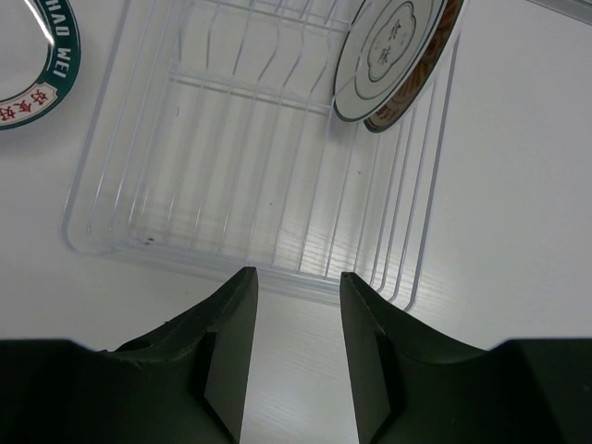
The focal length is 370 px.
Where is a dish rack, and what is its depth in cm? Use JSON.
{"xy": [220, 166], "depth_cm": 42.4}
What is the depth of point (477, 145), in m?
0.448
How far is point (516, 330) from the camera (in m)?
0.429
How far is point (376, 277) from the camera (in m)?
0.424
